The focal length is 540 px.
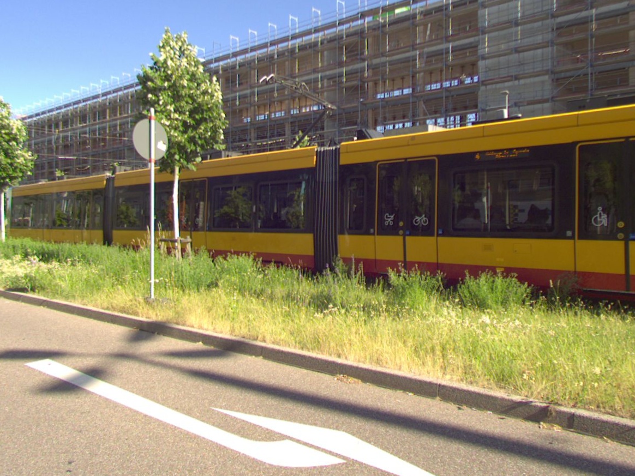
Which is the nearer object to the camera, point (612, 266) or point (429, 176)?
point (612, 266)

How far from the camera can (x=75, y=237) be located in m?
22.3

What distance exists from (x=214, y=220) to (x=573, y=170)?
37.1ft

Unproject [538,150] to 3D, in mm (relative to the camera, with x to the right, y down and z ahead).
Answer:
(3874, -1503, 9605)

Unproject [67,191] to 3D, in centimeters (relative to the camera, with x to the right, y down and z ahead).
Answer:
(-1071, -196, 2299)

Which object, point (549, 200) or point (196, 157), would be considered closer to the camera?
point (549, 200)

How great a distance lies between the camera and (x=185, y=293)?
9.23 m

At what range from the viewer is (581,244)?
907 centimetres

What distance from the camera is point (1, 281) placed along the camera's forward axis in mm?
11342

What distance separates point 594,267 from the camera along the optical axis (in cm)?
897

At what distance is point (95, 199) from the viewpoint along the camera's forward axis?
21207 millimetres

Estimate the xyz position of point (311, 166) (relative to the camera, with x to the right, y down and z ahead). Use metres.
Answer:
(-0.16, -1.74, 13.43)

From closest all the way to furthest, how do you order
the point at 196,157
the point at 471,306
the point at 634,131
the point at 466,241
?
the point at 634,131 → the point at 471,306 → the point at 466,241 → the point at 196,157

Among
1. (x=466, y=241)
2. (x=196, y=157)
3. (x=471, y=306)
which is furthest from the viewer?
(x=196, y=157)

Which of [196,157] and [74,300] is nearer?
[74,300]

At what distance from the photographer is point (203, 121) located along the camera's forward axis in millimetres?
11884

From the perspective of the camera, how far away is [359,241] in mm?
12174

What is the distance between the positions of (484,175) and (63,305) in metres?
8.13

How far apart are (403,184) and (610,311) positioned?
174 inches

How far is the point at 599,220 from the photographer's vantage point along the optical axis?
9.01 meters

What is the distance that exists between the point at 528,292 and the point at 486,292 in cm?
77

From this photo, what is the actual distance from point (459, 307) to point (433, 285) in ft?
2.15

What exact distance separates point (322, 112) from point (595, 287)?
4567 cm
